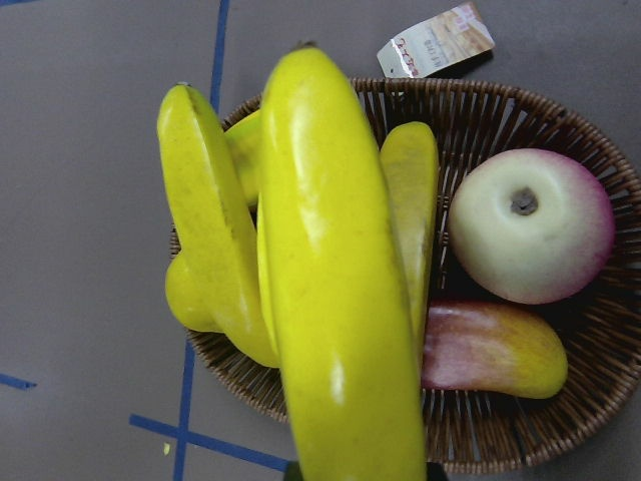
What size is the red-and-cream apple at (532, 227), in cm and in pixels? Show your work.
Actual size ≈ 8.0 cm
Edges: (479, 165), (584, 286)
Size in the image = sqrt((584 - 479)^2 + (286 - 165)^2) = 160 px
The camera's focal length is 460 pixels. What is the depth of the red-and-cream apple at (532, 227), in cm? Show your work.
Depth = focal length * actual size / size in the image = 460 * 8.0 / 160 = 23.0 cm
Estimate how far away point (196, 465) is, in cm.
38.4
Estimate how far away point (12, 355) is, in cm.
47.4
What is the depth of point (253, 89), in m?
0.377
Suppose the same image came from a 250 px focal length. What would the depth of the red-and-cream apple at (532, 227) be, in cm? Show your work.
Depth = focal length * actual size / size in the image = 250 * 8.0 / 160 = 12.5 cm
